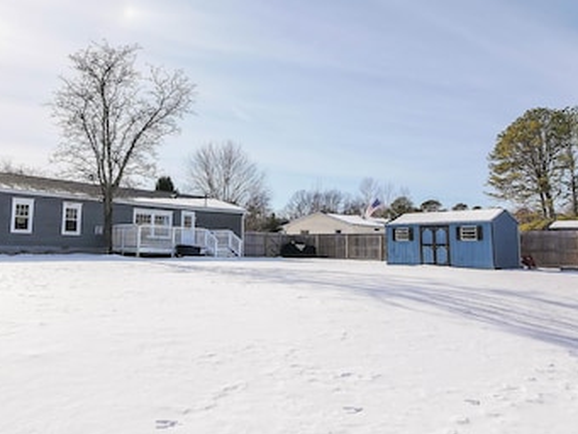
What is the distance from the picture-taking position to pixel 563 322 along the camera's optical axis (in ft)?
29.4

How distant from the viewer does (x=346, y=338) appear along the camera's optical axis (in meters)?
6.18

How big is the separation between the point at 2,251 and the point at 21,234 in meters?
1.05

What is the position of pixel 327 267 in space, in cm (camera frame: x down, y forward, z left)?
(187, 1866, -131)

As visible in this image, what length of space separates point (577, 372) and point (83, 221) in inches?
775

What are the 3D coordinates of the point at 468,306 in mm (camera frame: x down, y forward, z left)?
(1657, 9749, -3242)

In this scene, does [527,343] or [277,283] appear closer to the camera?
[527,343]

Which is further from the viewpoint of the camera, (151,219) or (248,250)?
(248,250)

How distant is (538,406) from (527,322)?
457 cm

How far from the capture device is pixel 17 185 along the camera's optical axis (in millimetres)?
18886

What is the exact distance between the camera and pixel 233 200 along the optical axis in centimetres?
4649

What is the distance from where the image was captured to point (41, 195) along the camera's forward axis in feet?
63.0

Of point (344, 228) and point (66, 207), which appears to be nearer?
point (66, 207)

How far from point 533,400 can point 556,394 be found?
415 millimetres

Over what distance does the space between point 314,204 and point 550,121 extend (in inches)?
1532

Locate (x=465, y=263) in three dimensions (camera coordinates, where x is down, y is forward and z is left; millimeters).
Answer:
(1882, 21211, -6936)

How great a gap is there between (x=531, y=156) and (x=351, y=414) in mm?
31714

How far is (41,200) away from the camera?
1928 centimetres

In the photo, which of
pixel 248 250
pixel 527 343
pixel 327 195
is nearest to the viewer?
pixel 527 343

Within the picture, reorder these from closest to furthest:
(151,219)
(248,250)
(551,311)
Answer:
(551,311) → (151,219) → (248,250)

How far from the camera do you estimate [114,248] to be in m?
21.5

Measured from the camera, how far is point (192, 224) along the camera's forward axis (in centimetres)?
2500

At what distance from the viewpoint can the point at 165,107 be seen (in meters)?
23.0
